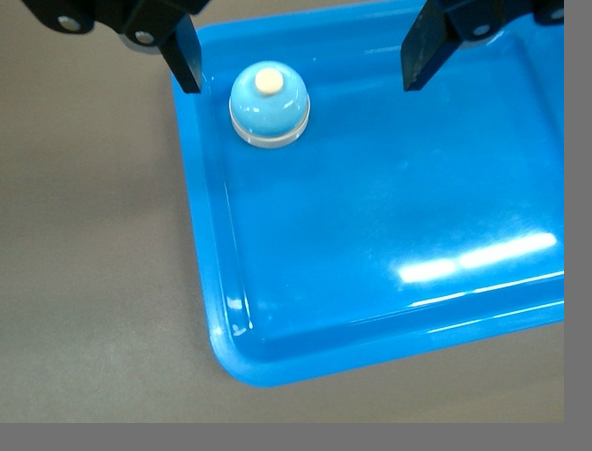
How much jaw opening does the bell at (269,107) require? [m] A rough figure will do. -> Approx. 0.06 meters
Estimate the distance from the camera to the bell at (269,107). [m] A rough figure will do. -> Approx. 0.24 meters
